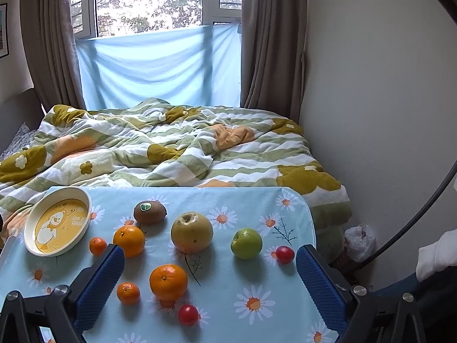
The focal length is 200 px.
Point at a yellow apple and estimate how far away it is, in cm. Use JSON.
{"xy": [192, 232], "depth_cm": 31.6}
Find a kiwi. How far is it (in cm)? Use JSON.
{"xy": [149, 211], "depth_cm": 37.7}
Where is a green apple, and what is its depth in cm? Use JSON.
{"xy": [246, 242], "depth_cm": 31.6}
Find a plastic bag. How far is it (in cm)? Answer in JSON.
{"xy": [359, 237], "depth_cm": 63.8}
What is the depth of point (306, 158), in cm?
77.8
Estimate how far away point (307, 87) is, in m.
1.114
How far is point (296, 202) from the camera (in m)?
0.424
